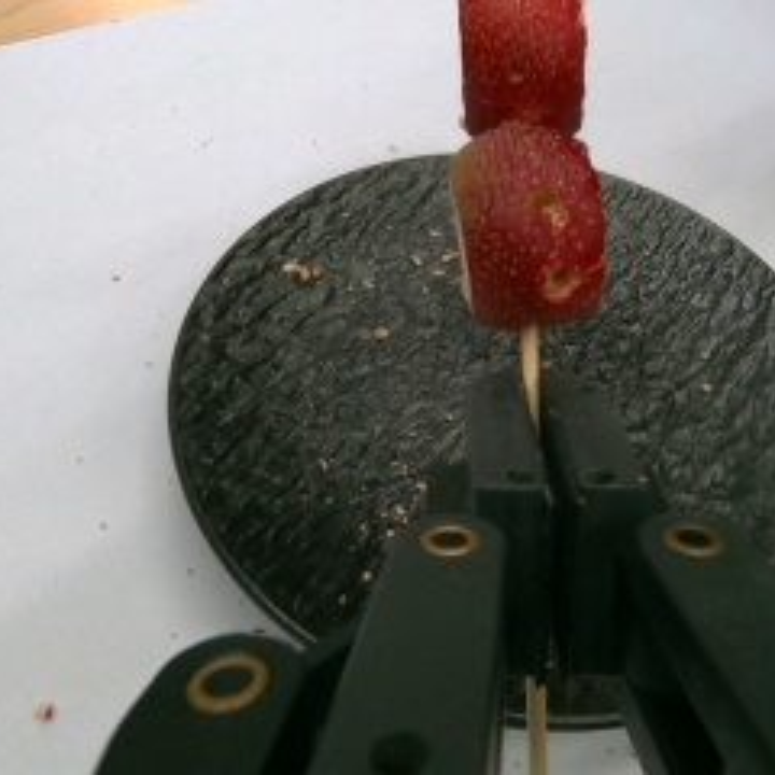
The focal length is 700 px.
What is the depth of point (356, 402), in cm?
21.3
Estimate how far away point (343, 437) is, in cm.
20.3
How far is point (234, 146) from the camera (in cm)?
29.9
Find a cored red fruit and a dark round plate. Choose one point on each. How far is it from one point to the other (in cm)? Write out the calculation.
Cored red fruit: pixel (521, 175), depth ~ 9.1 cm
Dark round plate: pixel (330, 350), depth ~ 22.2 cm
Offset across the image ~ 5.1 cm
Depth offset = 22.2 - 9.1 = 13.1 cm
Distance = sqrt(offset across the image**2 + depth offset**2) = sqrt(5.1**2 + 13.1**2) = 14.1 cm
